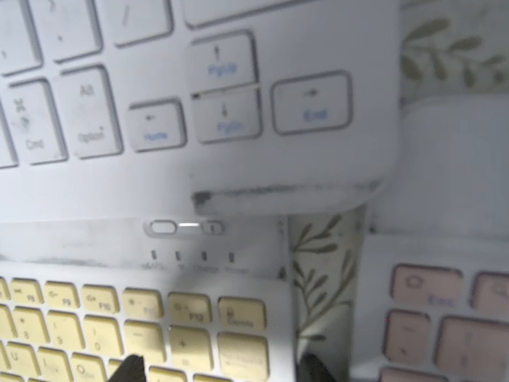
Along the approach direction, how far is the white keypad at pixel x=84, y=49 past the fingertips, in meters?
0.019

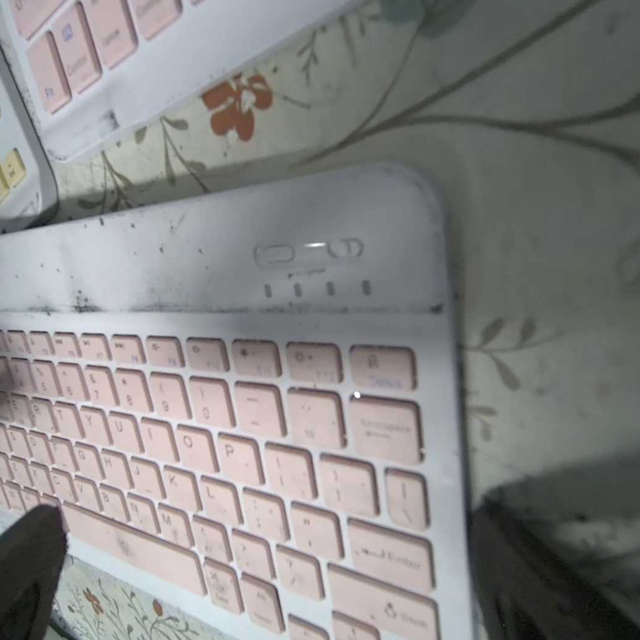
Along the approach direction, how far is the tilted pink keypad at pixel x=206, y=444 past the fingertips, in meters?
0.026

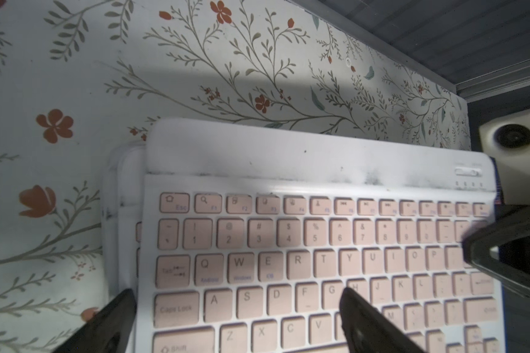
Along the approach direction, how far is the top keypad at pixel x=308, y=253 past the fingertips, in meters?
0.024

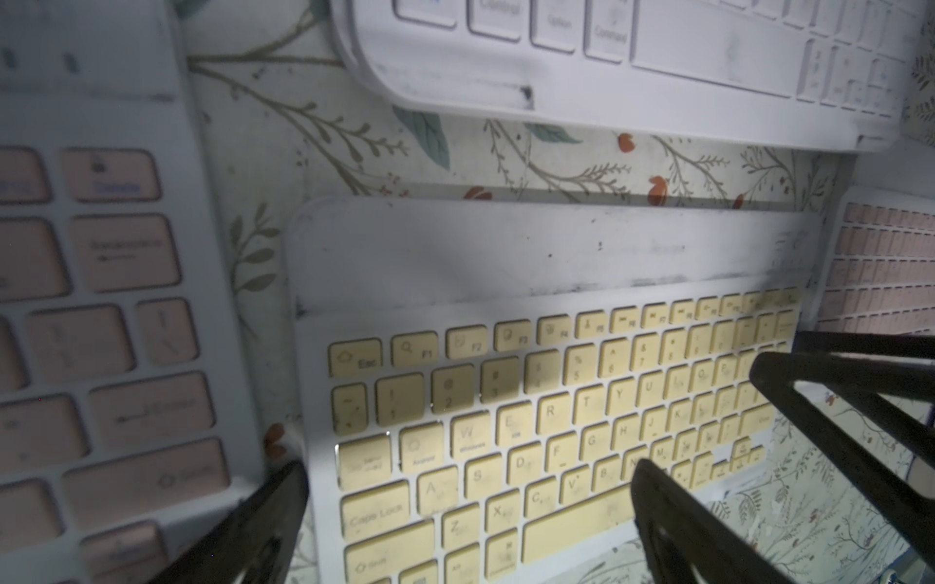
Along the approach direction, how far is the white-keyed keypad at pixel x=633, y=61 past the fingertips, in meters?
0.046

